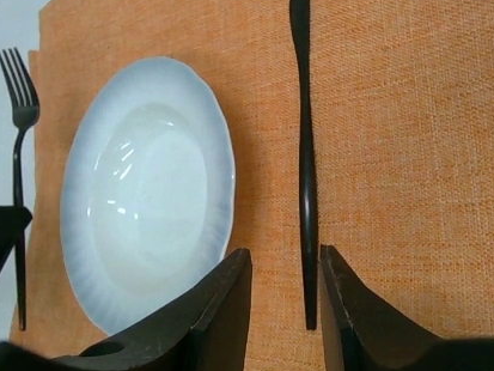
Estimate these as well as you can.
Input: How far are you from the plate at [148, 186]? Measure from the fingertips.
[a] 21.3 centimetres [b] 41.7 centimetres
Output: a
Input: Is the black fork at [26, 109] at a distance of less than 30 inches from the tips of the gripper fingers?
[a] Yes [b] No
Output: a
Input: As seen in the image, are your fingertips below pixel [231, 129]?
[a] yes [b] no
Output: a
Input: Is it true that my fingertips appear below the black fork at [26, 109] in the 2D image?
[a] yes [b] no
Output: a
